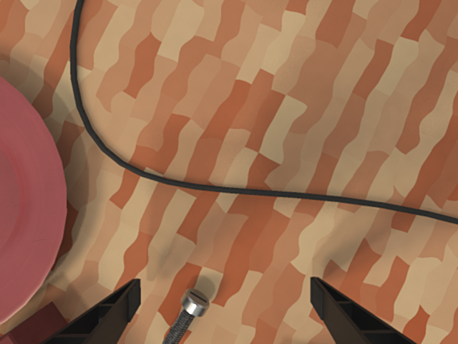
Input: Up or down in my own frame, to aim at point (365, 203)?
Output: Up.
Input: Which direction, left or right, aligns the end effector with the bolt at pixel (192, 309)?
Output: For the bolt at pixel (192, 309), it's left.
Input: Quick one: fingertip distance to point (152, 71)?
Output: That's about 12 centimetres.
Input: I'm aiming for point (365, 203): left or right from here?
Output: Right.
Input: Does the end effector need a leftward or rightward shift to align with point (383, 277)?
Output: Right, as far as I can tell.
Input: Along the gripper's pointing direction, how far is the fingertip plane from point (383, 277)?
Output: Close to 1 centimetre.
